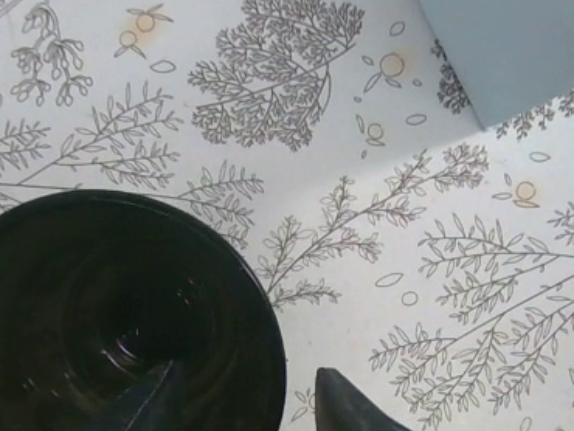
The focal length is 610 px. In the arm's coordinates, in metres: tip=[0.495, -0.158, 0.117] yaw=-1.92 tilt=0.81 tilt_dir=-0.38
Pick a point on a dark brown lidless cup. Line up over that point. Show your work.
Dark brown lidless cup: pixel (84, 289)
Going straight down, the gripper lands at: (246, 374)
Offset right in the image ≈ -0.049 m
Offset up in the image ≈ 0.020 m
Image right, in the arm's axes = (cos(yaw), sin(yaw)) = (cos(-1.92), sin(-1.92)) = (-0.342, -0.940)
Image up, in the arm's axes = (-sin(yaw), cos(yaw)) = (0.940, -0.342)
Move = offset right × image right + offset up × image up = -0.049 × (-0.342, -0.940) + 0.020 × (0.940, -0.342) = (0.036, 0.039) m
New position = tip + move = (0.495, -0.158) + (0.036, 0.039) = (0.531, -0.119) m
Distance to move = √(0.036² + 0.039²) = 0.053 m
Lined up to begin with (within 0.02 m)? 0.053 ≥ 0.02, so no
